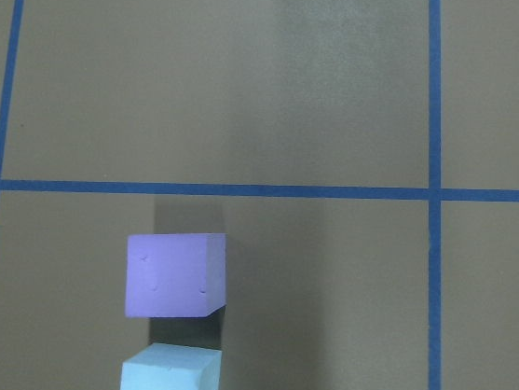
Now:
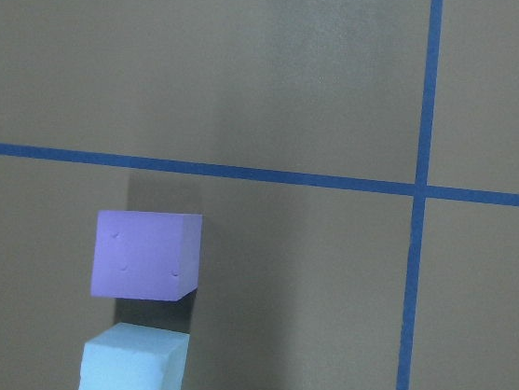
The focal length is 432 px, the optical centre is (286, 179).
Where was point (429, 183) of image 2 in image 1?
[442, 186]
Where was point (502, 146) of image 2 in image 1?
[513, 144]
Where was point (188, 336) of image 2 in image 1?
[220, 352]
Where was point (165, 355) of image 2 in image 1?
[199, 370]
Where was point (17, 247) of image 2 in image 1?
[54, 277]
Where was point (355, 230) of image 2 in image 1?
[374, 238]
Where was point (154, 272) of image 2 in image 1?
[182, 291]
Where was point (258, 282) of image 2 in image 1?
[283, 295]
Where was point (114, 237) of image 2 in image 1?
[143, 260]
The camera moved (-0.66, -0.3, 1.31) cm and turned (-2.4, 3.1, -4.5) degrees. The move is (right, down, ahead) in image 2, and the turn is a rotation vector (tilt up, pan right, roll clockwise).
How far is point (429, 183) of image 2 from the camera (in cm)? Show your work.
Same point in image 1: (442, 186)
Lens distortion: small
Corrected for the turn = (442, 186) rotated by (2.4, -3.1, 4.5) degrees = (416, 179)
Shift in x = 416 - 429 = -13 px
Pixels from centre = 416 - 286 = 130 px
Depth = (focal length * move right - pixels from centre * move ahead) / shift = (432 * (-0.66) - 130 * 1.31) / (-13) = (-285.12 - 170.3) / (-13) = -455.42 / (-13) = 35.0 cm
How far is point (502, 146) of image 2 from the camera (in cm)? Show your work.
Same point in image 1: (513, 144)
Lens distortion: small
Corrected for the turn = (513, 144) rotated by (2.4, -3.1, 4.5) degrees = (487, 144)
Shift in x = 487 - 502 = -15 px
Pixels from centre = 487 - 286 = 201 px
Depth = (focal length * move right - pixels from centre * move ahead) / shift = (432 * (-0.66) - 201 * 1.31) / (-15) = (-285.12 - 263.31) / (-15) = -548.43 / (-15) = 36.6 cm
